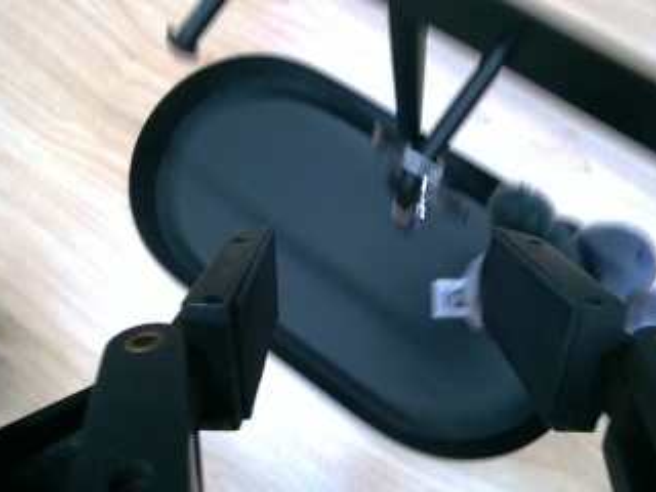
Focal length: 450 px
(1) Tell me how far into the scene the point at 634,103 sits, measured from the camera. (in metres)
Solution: Relative to the camera, the point at 634,103 sits at a depth of 0.090 metres.
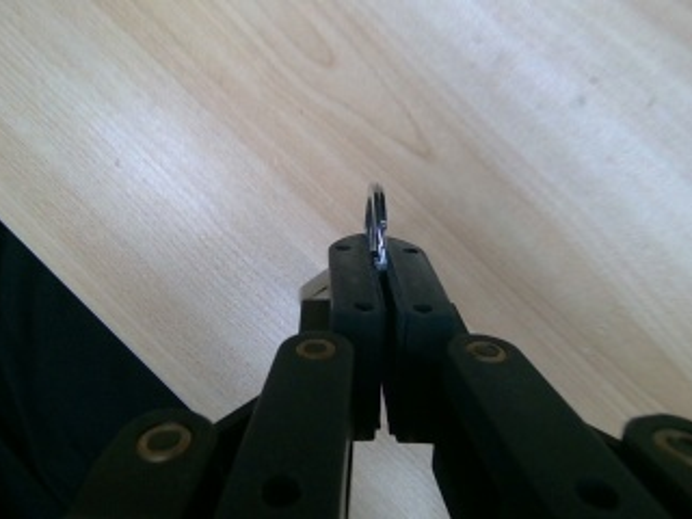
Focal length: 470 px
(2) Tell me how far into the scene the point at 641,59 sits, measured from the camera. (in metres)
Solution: Relative to the camera, the point at 641,59 sits at a depth of 0.158 metres.
